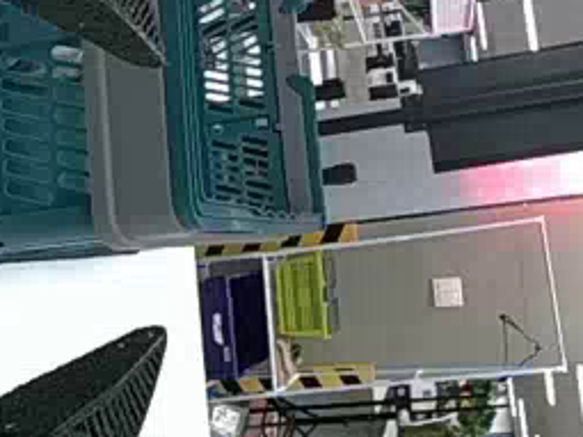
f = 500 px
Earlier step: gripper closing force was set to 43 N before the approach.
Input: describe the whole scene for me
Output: The view is rotated sideways, with two dark ribbed gripper fingers at the left and a slatted teal crate with a grey rim at the upper left, next to a plain white surface. Beyond it, a dark blue bin and a yellow-green bin sit near black-and-yellow striped tape in a white-outlined grey area. The background is a cluttered indoor space with dark structures and a reddish glow at the right.
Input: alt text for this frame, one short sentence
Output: Sideways wrist-camera view of a teal plastic crate near black gripper fingers, with more bins in the background.
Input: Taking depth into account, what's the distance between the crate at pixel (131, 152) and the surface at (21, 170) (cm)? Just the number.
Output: 9.3
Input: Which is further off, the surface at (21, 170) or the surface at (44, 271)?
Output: surface at (44, 271)
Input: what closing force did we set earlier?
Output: 43 N
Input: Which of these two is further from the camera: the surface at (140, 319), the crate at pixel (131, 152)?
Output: surface at (140, 319)
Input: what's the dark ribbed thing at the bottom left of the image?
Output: a gripper finger
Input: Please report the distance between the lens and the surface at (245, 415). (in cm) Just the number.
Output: 239.5
